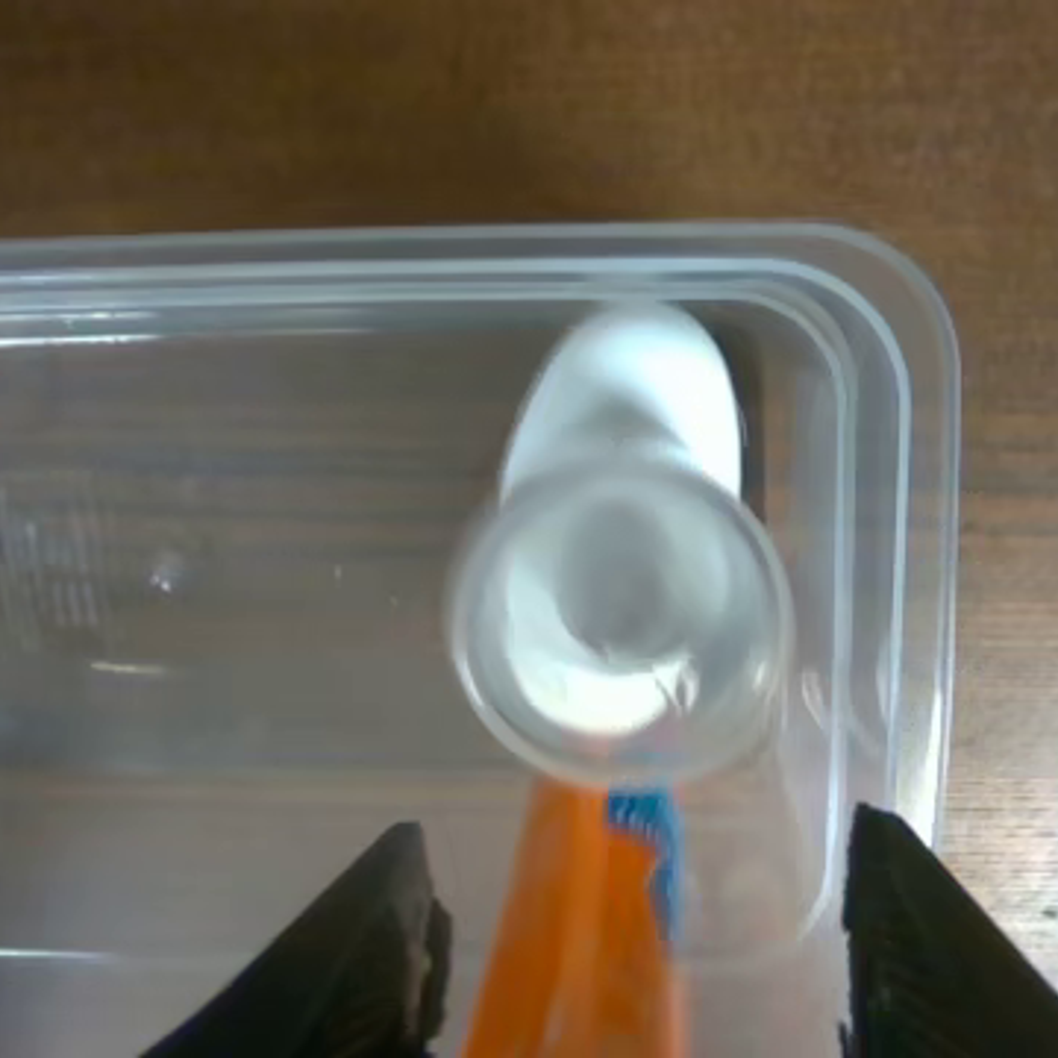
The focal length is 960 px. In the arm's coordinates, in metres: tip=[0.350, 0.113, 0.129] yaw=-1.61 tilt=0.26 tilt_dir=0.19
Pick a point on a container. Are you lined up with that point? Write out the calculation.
Container: pixel (83, 474)
Spot straight below the gripper: (636, 569)
Offset right in the picture ≈ -0.137 m
Offset up in the picture ≈ 0.021 m
Picture right, in the arm's axes = (cos(yaw), sin(yaw)) = (cos(-1.61), sin(-1.61)) = (-0.039, -0.999)
Picture up, in the arm's axes = (-sin(yaw), cos(yaw)) = (0.999, -0.039)
Move = offset right × picture right + offset up × picture up = -0.137 × (-0.039, -0.999) + 0.021 × (0.999, -0.039) = (0.026, 0.136) m
Goal = tip + move = (0.350, 0.113) + (0.026, 0.136) = (0.376, 0.249) m
Length of the move = √(0.026² + 0.136²) = 0.138 m
Lined up (within 0.02 m)? 0.138 ≥ 0.02, so no
